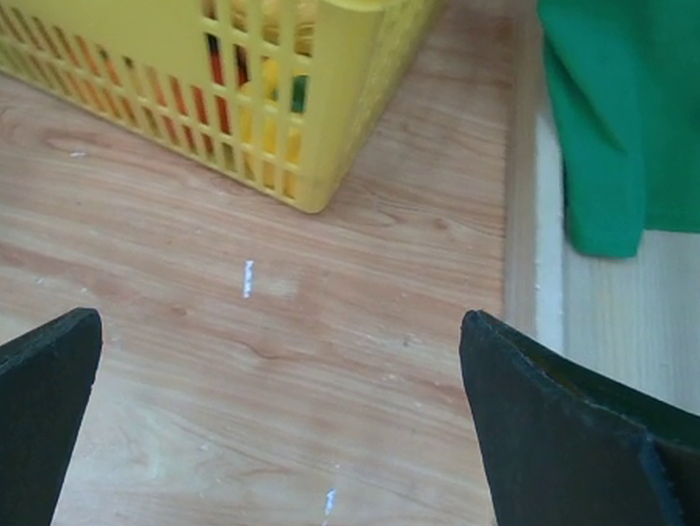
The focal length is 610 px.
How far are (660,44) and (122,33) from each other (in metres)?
0.325

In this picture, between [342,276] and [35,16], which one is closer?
[35,16]

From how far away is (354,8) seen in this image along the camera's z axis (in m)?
0.199

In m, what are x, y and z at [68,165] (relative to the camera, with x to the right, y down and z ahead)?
(-0.199, -0.069, 0.413)

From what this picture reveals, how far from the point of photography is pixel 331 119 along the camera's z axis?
0.953ft

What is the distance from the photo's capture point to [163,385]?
35.8 centimetres

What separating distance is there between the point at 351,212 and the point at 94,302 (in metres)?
0.179

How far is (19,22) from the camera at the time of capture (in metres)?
0.342

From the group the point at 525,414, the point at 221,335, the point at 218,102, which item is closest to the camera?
the point at 525,414

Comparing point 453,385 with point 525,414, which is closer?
point 525,414

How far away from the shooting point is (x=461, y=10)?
510 millimetres

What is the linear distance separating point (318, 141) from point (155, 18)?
0.320ft

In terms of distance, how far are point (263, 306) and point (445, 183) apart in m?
0.156

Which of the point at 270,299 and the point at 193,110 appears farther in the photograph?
the point at 270,299

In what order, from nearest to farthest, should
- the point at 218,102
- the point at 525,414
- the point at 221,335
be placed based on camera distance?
the point at 525,414, the point at 218,102, the point at 221,335

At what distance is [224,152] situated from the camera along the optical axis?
0.376 m

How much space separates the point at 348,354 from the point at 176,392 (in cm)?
10.6

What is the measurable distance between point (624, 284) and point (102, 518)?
0.348 metres

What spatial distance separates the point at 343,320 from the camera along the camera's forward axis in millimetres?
387

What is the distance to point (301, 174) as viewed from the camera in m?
0.352

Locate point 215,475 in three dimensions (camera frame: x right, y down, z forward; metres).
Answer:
(-0.076, 0.120, 0.341)

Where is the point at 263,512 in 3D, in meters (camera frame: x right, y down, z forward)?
(-0.048, 0.138, 0.336)

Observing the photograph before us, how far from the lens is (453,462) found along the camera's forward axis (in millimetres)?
358
